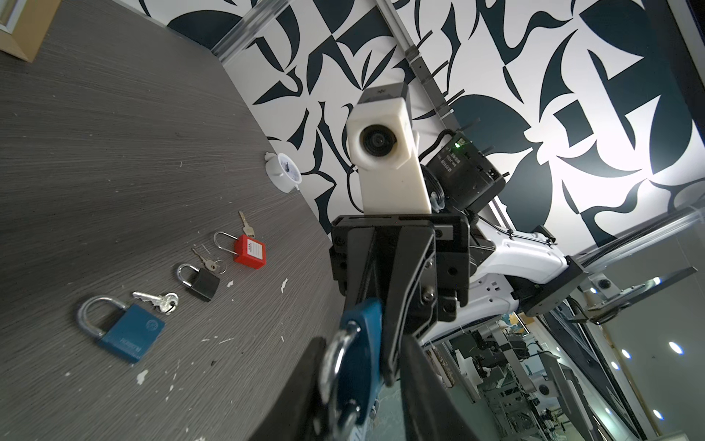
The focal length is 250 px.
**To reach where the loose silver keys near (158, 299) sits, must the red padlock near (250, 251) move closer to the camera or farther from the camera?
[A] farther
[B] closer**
B

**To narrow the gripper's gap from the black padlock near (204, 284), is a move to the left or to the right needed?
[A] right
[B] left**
B

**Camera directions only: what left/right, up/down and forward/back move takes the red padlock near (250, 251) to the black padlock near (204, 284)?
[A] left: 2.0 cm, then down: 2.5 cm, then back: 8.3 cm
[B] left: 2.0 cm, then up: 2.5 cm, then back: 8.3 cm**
A

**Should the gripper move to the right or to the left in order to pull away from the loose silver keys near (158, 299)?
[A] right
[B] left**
A

